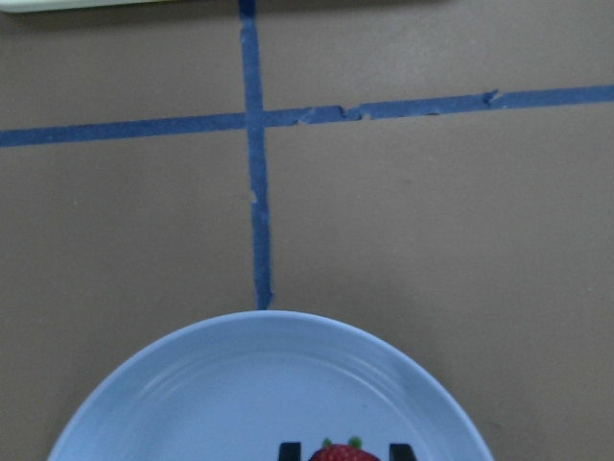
Out of pixel column 138, row 376 and pixel column 558, row 67, closest to the camera is pixel column 138, row 376.
The distance separating pixel column 582, row 419 and pixel column 292, row 135 is roughly 8 in.
From where the picture was taken, pixel column 358, row 316 is about 9 in away.
The distance between the lens and pixel column 292, row 135 is 10 in.
Pixel column 203, row 434 appears at a camera distance of 8 in.
The distance of pixel column 558, row 67 from pixel column 138, row 376 is about 11 in.
The range from the camera to pixel column 582, row 419 is 8 in.
